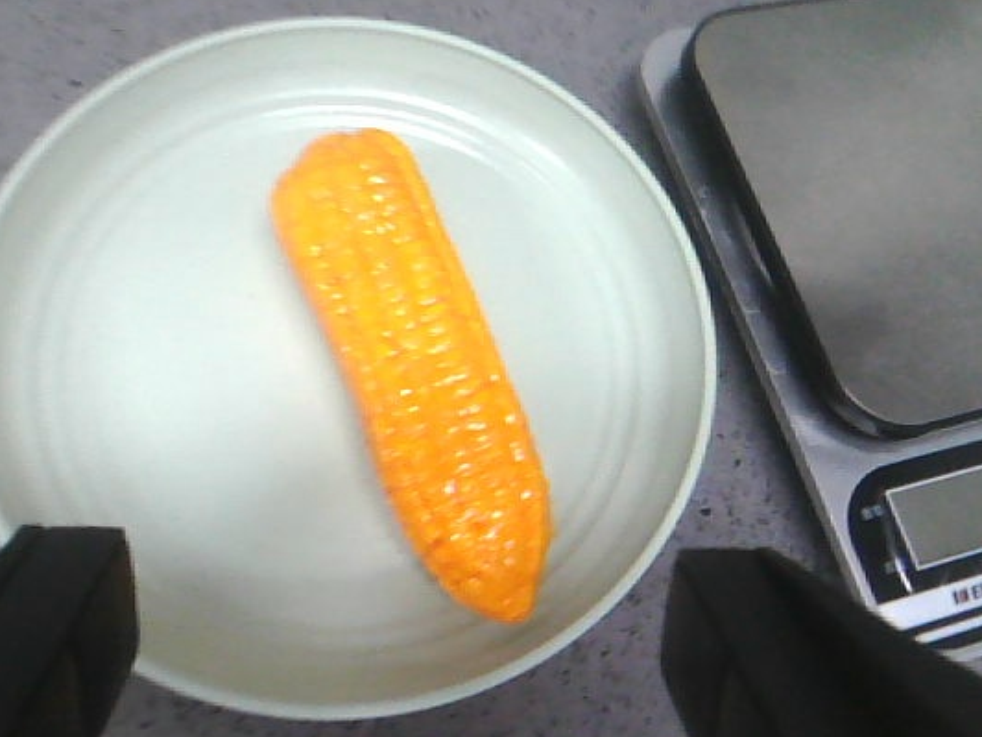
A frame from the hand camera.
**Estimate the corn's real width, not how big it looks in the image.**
4 centimeters

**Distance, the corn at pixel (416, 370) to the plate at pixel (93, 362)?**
9 centimeters

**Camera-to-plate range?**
25 centimeters

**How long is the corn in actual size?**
13 centimeters

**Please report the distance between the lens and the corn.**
22 centimeters

